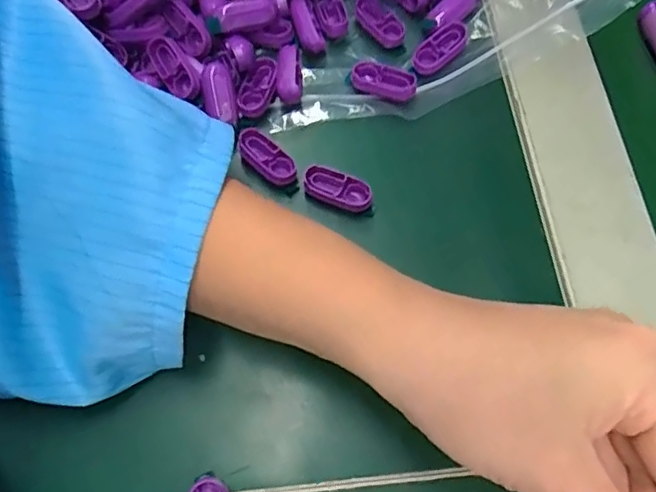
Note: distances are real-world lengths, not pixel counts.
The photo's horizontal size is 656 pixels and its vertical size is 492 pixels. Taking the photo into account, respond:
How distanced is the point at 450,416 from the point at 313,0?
0.231m

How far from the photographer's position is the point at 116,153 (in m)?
0.195

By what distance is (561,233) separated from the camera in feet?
0.882

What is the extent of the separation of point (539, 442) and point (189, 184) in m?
0.138

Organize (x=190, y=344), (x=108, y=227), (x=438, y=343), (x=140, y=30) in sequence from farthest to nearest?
(x=140, y=30)
(x=190, y=344)
(x=108, y=227)
(x=438, y=343)

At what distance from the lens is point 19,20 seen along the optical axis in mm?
214

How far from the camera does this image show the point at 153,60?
0.923 feet

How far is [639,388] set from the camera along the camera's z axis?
16.3 cm

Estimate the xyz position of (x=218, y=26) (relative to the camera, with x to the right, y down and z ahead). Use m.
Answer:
(-0.055, -0.111, 0.288)

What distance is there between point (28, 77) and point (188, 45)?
103 millimetres

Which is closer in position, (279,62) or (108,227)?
(108,227)

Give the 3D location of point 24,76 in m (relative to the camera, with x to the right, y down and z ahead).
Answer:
(-0.110, -0.061, 0.206)

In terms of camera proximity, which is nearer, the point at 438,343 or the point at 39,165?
the point at 438,343

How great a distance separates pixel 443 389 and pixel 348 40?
21.1 centimetres

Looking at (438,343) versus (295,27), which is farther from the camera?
(295,27)

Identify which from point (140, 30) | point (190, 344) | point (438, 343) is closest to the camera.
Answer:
point (438, 343)

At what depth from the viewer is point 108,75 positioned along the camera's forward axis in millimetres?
206

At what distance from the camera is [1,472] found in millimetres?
229

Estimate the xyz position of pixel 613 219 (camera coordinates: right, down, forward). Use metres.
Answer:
(0.135, -0.013, 0.270)

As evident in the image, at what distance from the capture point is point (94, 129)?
19.7 cm

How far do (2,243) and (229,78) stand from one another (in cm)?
13.0

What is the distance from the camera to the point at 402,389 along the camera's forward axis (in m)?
0.182
